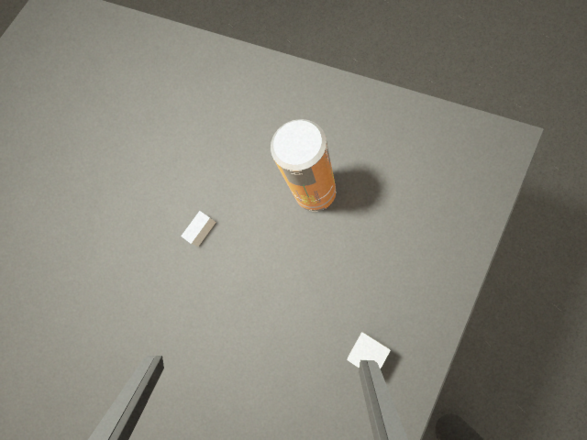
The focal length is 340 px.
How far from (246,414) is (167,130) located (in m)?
0.403

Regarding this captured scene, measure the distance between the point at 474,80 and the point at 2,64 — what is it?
50.86 inches

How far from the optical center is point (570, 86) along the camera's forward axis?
1084 millimetres

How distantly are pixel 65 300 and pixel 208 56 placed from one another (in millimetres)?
418

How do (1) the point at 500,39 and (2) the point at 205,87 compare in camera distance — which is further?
(1) the point at 500,39

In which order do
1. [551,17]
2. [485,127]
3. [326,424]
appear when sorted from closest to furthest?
[326,424], [485,127], [551,17]

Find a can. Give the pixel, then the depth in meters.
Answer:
(304, 163), 0.303 meters

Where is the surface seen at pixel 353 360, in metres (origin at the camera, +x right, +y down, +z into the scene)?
(0.061, 0.144, 0.344)

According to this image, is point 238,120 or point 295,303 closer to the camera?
point 295,303

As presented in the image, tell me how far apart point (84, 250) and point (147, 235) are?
3.85 inches

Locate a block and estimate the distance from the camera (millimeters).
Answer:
(368, 350), 344 millimeters

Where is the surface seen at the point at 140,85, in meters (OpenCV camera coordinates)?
(-0.248, -0.218, 0.546)

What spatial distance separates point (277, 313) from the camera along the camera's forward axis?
15.89 inches

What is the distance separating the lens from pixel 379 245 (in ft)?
1.321

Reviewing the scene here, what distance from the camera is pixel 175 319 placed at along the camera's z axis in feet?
1.397

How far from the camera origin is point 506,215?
38.4cm

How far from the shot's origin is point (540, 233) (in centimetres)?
98.3

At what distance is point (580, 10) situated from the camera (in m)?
1.150

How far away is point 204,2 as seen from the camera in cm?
150.4
